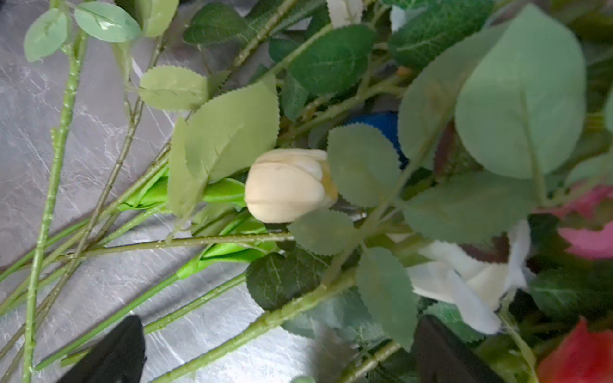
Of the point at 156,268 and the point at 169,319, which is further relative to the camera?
the point at 156,268

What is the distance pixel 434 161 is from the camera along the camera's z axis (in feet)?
0.374

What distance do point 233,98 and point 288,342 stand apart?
0.462ft

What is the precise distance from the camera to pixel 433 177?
11.5 cm

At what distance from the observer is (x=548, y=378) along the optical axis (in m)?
0.127

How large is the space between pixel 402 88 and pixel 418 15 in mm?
35

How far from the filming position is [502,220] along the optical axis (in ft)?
0.332

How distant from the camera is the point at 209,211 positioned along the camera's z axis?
18.7 centimetres

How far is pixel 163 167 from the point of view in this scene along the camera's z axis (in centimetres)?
19.6

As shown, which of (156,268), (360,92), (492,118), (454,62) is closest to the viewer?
(492,118)

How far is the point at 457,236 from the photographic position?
0.348ft

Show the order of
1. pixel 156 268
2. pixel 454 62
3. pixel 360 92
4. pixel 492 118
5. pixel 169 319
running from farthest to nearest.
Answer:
pixel 156 268 → pixel 169 319 → pixel 360 92 → pixel 454 62 → pixel 492 118

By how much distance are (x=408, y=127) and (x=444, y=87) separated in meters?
0.018

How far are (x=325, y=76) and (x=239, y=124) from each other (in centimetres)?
5.4

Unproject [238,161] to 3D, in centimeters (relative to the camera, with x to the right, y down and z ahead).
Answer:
(-3.9, -1.6, 17.2)

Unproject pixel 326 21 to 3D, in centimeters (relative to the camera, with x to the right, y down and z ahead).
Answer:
(1.1, -8.9, 16.7)

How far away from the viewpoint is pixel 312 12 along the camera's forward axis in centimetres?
17.4

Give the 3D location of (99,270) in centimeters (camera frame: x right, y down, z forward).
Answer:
(-16.1, 5.7, 23.5)

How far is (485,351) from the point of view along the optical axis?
0.505 ft

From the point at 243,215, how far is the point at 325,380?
10.2 cm

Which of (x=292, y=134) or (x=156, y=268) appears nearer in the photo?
(x=292, y=134)

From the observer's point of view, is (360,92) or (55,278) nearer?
(360,92)

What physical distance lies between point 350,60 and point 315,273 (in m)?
0.086
